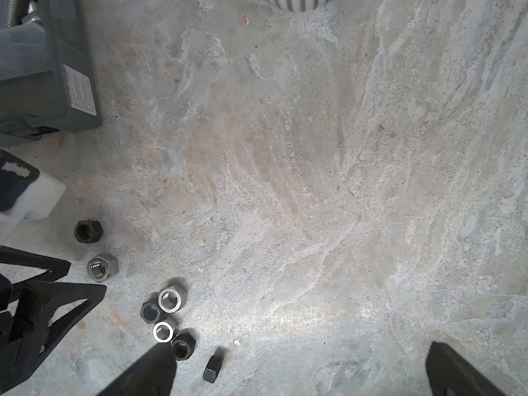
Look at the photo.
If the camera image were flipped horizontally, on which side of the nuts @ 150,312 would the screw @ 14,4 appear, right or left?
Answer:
right
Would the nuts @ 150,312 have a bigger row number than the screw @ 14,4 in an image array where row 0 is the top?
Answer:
yes
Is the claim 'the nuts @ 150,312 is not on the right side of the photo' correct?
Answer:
yes
